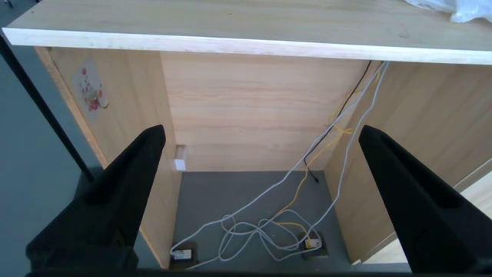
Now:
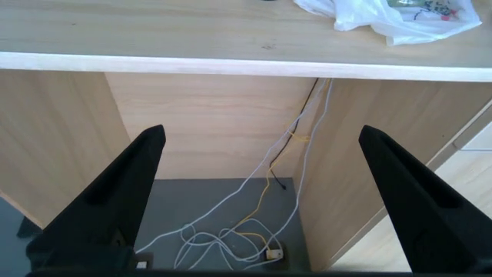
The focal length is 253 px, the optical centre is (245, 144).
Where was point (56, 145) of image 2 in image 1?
[136, 133]
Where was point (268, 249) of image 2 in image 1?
[308, 239]
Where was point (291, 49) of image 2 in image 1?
[424, 38]
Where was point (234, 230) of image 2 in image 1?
[272, 220]
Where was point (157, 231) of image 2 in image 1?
[200, 221]
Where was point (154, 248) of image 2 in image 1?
[199, 237]
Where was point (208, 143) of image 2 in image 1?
[250, 136]
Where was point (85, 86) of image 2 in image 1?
[153, 77]
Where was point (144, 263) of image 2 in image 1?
[189, 251]
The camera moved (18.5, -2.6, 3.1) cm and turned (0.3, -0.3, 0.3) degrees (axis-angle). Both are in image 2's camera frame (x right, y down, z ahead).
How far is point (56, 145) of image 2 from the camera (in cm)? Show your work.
Same point in image 1: (136, 133)
Lens distortion: small
With the camera's turn undone = (136, 133) rotated by (-0.3, 0.3, -0.3) degrees = (138, 135)
Disparity in x = 138 - 56 = 82 px
Pixels from centre = 138 - 245 = -107 px
Depth = (focal length * move right - pixels from centre * move ahead) / disparity = (253 * 18.5 - (-107) * 3.1) / 82 = (4680.5 - (-331.7)) / 82 = 5012.2 / 82 = 61.1 cm
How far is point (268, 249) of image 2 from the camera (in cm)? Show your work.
Same point in image 1: (308, 239)
Lens distortion: small
With the camera's turn undone = (308, 239) rotated by (-0.3, 0.3, -0.3) degrees = (310, 240)
Disparity in x = 310 - 268 = 42 px
Pixels from centre = 310 - 245 = 65 px
Depth = (focal length * move right - pixels from centre * move ahead) / disparity = (253 * 18.5 - 65 * 3.1) / 42 = (4680.5 - 201.5) / 42 = 4479 / 42 = 106.6 cm
